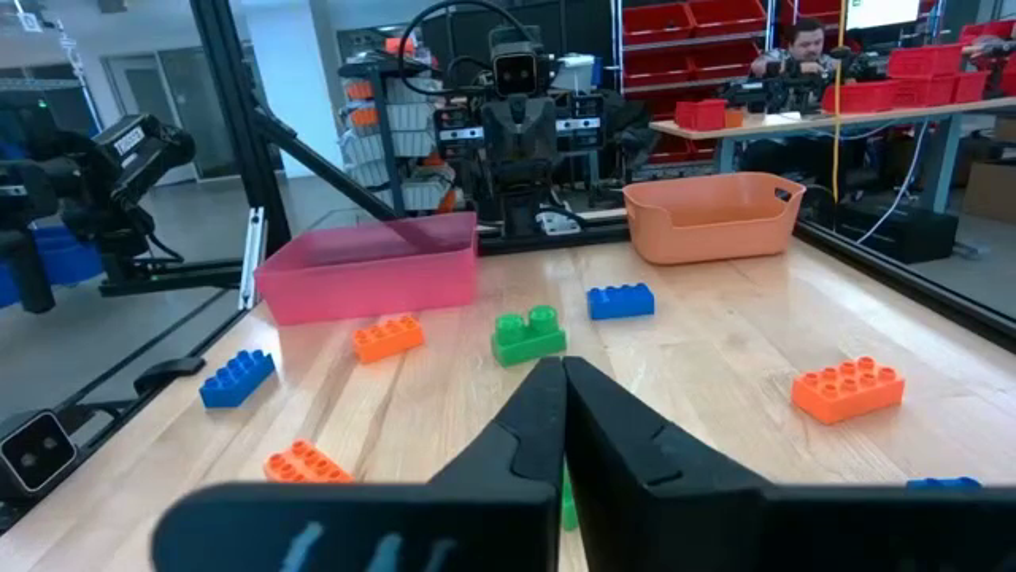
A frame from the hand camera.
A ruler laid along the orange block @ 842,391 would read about 0.069 m.
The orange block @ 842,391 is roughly 0.036 m across.
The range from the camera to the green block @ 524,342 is 0.448 m.
